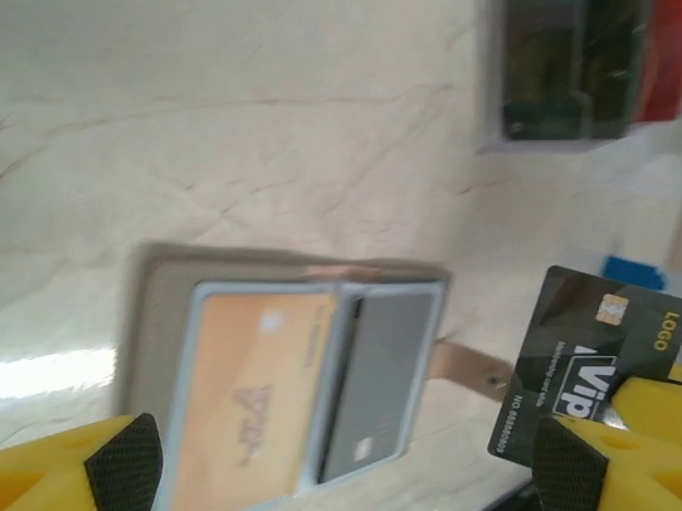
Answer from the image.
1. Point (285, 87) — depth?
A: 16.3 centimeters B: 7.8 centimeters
A
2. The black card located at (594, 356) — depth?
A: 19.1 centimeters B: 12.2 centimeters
A
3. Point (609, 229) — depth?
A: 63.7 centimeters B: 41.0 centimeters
B
